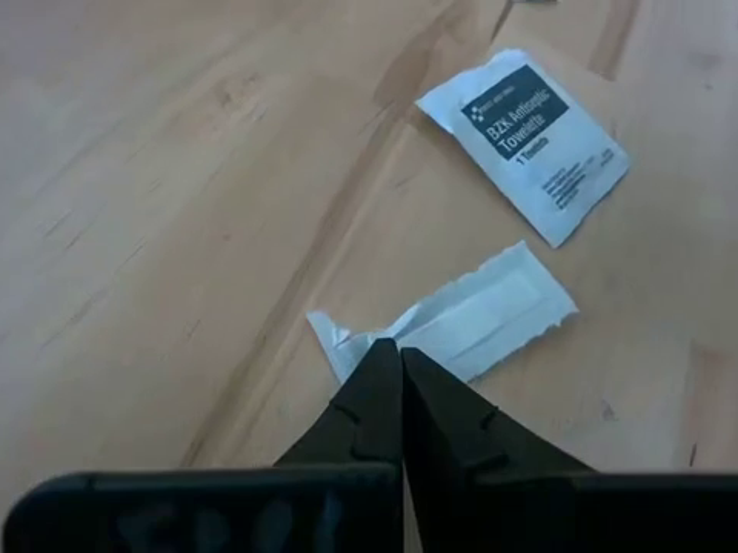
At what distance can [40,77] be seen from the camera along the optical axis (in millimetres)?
105

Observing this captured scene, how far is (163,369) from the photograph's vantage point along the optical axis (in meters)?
0.089

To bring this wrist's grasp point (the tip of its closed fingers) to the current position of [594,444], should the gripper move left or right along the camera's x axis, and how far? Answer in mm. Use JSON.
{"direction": "right", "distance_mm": 40}

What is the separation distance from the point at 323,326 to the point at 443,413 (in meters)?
0.034

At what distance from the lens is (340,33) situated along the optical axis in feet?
0.423

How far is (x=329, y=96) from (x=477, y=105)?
0.038 m

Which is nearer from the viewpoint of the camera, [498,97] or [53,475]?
[53,475]

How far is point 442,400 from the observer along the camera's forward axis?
7.9 centimetres

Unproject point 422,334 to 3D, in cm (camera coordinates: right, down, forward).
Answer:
(1.1, 1.2, 10.5)

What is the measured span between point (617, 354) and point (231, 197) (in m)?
0.092

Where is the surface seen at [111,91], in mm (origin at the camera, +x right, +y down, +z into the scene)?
(-56, -40, 107)

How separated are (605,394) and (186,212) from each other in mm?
97

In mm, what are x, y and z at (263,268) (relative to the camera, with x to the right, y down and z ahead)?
(-22, -2, 101)

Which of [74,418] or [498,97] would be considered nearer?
[74,418]

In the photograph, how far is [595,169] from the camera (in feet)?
0.431

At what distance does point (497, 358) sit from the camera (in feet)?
0.351

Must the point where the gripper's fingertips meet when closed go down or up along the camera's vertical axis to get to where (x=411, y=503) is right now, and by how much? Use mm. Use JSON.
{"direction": "down", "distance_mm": 23}

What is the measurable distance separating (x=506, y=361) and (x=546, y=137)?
2.43 inches

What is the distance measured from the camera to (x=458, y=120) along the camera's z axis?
12.6cm

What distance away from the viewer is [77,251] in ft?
0.305

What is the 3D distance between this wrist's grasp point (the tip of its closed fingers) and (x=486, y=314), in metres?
0.022

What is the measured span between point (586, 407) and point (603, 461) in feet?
0.037

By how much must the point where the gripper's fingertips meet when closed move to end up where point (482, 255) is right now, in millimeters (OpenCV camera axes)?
(18, -25, 5)

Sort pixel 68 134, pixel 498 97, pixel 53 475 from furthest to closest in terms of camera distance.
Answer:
pixel 498 97, pixel 68 134, pixel 53 475

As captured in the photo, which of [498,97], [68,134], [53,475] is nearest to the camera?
[53,475]

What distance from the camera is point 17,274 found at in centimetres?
8.9
